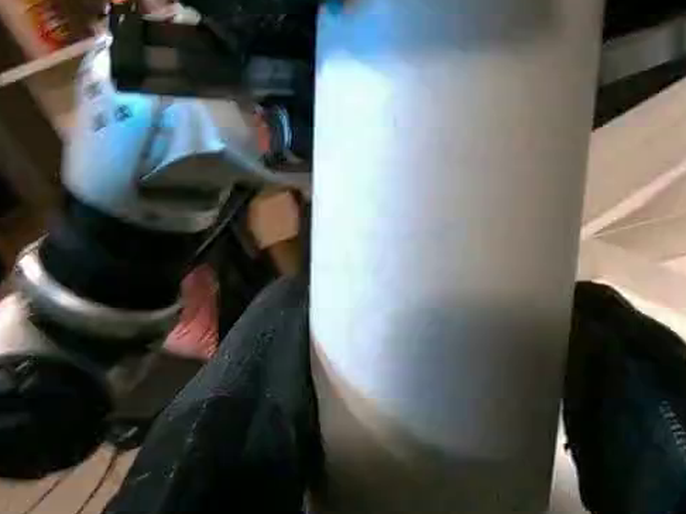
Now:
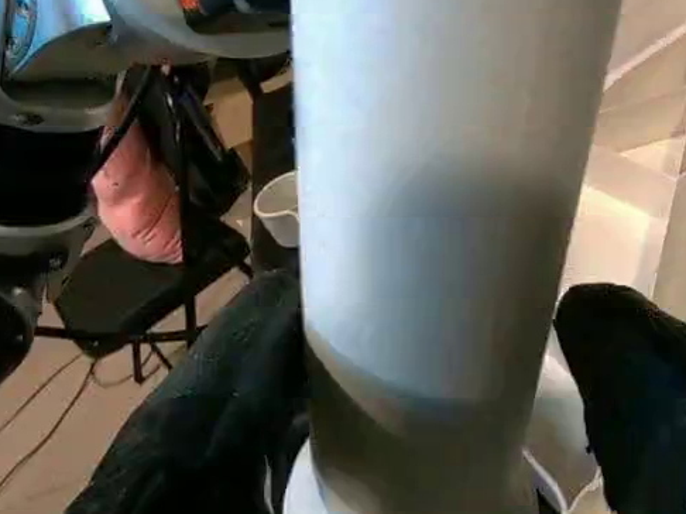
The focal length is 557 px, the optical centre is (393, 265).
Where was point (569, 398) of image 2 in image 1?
hidden
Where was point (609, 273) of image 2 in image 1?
hidden
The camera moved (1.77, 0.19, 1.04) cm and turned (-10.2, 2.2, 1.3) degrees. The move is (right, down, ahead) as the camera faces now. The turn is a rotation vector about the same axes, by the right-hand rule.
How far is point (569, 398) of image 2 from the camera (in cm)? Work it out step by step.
Match in image 1: hidden, so can't triangulate
Estimated depth ≈ 23.2 cm
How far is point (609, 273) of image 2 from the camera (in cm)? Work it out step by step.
Match in image 1: hidden, so can't triangulate
Estimated depth ≈ 27.1 cm
